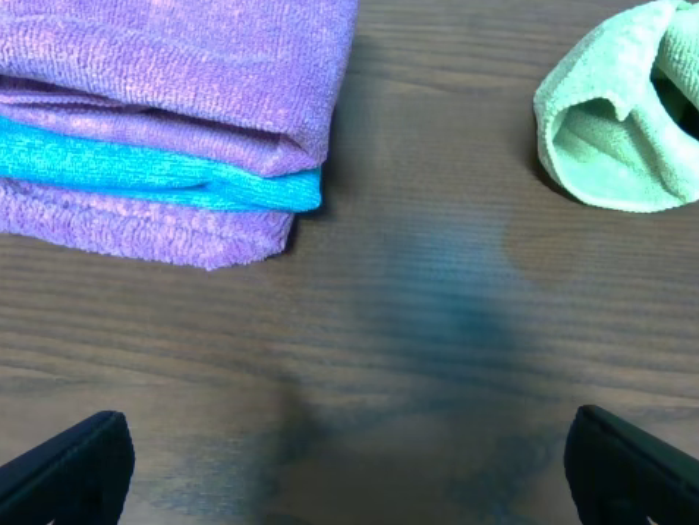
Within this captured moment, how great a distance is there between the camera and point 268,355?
19.8 centimetres

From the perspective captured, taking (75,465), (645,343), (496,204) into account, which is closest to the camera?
(75,465)

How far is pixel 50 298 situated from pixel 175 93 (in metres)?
0.12

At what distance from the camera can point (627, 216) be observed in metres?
0.23

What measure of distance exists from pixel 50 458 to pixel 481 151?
236mm

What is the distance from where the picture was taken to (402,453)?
0.18 metres

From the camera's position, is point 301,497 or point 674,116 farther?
point 674,116

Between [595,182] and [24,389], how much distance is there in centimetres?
27.5

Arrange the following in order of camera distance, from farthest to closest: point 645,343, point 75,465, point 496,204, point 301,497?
point 496,204, point 645,343, point 301,497, point 75,465

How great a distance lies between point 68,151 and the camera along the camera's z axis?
19.1cm

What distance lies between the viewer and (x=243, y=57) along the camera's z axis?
0.17 m

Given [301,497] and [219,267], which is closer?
[301,497]

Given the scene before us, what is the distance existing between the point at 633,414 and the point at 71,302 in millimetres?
240

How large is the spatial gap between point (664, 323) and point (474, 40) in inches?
8.19

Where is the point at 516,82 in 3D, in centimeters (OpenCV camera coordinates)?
(10.0, -10.8, 28.6)

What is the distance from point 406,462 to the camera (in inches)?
6.92

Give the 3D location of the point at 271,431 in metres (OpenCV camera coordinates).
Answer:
(-0.030, 0.065, 0.182)

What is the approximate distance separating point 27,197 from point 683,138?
0.985 feet

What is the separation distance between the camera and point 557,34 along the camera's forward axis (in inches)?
12.30

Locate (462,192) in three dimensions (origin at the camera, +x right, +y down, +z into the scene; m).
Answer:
(0.057, -0.035, 0.242)

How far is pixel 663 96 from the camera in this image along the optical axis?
253 millimetres

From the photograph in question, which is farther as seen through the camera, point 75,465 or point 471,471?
point 471,471

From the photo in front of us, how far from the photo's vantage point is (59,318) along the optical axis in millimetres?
208
